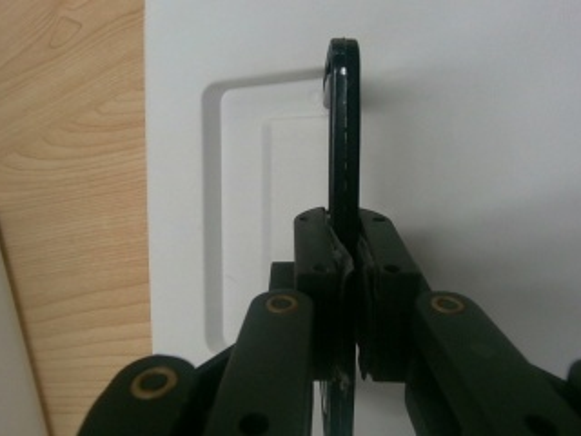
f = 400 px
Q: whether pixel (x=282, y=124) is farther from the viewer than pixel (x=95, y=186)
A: nope
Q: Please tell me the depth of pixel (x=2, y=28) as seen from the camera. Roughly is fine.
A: ~261 mm
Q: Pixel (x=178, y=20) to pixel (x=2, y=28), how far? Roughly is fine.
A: ~152 mm
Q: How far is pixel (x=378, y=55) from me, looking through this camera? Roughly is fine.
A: ~153 mm
